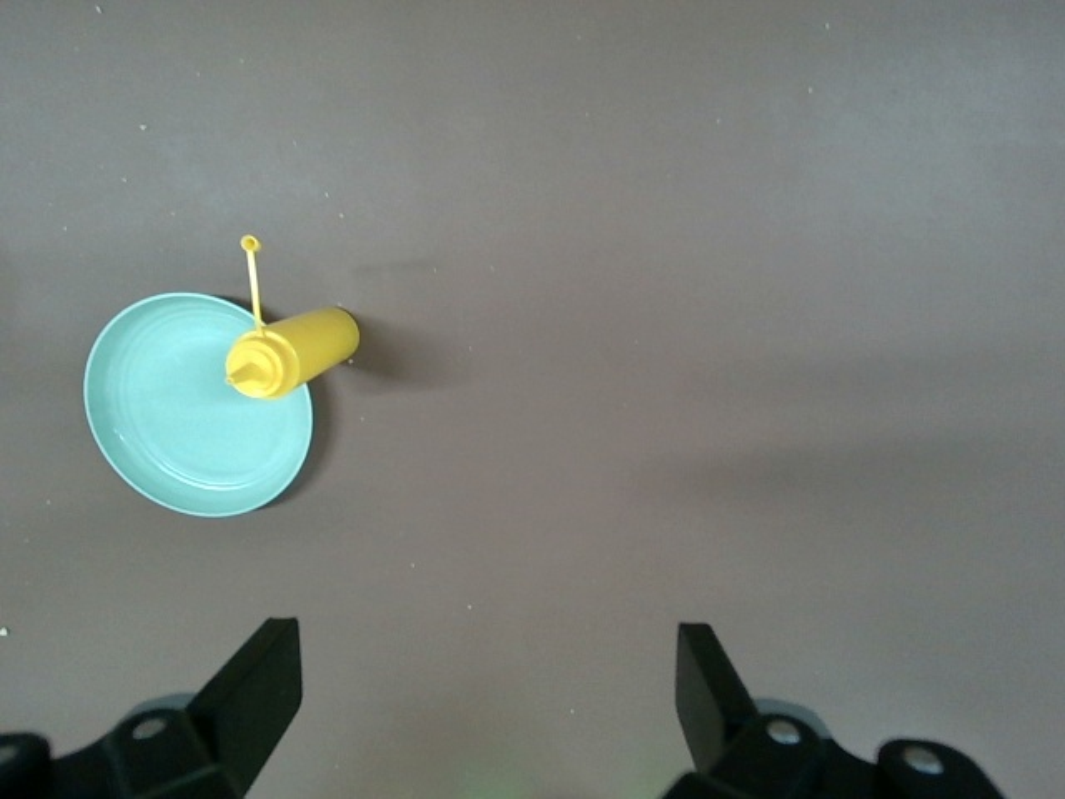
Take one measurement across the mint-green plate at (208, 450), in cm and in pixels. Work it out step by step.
Real size ≈ 19.7 cm
Opposite edges: (120, 313), (268, 501)
Size in the image = √((268 − 120)² + (501 − 313)²) = 239 px
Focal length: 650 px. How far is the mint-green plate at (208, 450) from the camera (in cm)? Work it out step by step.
Distance from the camera = focal length × real size ÷ size in the image = 650 × 19.7 ÷ 239 = 53.6 cm
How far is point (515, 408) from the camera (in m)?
0.557
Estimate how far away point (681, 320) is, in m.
0.534
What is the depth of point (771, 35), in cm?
48.3
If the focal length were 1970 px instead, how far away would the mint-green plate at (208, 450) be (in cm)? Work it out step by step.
Distance from the camera = focal length × real size ÷ size in the image = 1970 × 19.7 ÷ 239 = 162.4 cm
